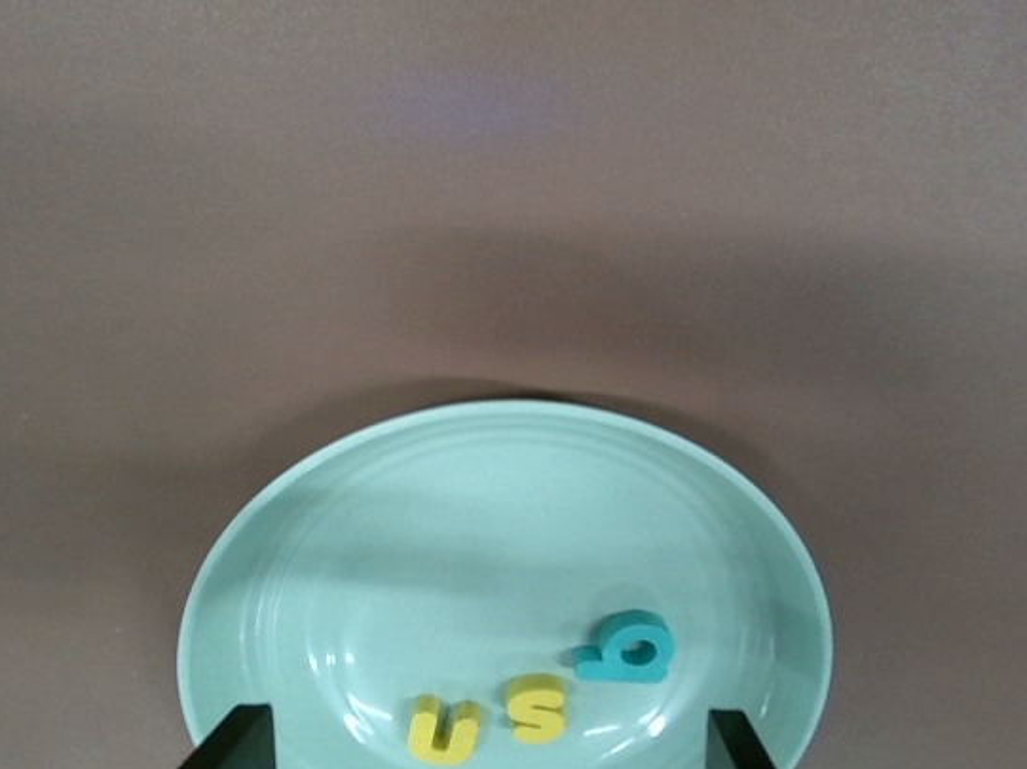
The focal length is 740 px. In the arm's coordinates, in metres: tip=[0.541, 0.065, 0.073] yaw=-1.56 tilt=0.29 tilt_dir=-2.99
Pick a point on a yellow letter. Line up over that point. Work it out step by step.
Yellow letter: pixel (534, 693)
Spot straight below the gripper: (498, 560)
Error right in the picture ≈ 0.010 m
Error up in the picture ≈ -0.048 m
Picture right, in the arm's axes = (cos(yaw), sin(yaw)) = (cos(-1.56), sin(-1.56)) = (0.011, -1.000)
Picture up, in the arm's axes = (-sin(yaw), cos(yaw)) = (1.000, 0.011)
Move = error right × picture right + error up × picture up = 0.010 × (0.011, -1.000) + (-0.048) × (1.000, 0.011) = (-0.048, -0.011) m
Goal = tip + move = (0.541, 0.065) + (-0.048, -0.011) = (0.493, 0.054) m
Distance to move = √((-0.048)² + (-0.011)²) = 0.049 m
Already lined up (within 0.02 m)? 0.049 ≥ 0.02, so no
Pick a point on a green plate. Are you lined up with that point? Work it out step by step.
Green plate: pixel (454, 545)
Spot straight below the gripper: (498, 560)
Error right in the picture ≈ -0.013 m
Error up in the picture ≈ 0.006 m
Picture right, in the arm's axes = (cos(yaw), sin(yaw)) = (cos(-1.56), sin(-1.56)) = (0.011, -1.000)
Picture up, in the arm's axes = (-sin(yaw), cos(yaw)) = (1.000, 0.011)
Move = error right × picture right + error up × picture up = -0.013 × (0.011, -1.000) + 0.006 × (1.000, 0.011) = (0.006, 0.013) m
Goal = tip + move = (0.541, 0.065) + (0.006, 0.013) = (0.547, 0.078) m
Distance to move = √(0.006² + 0.013²) = 0.014 m
Lined up (within 0.02 m)? 0.014 < 0.02, so yes
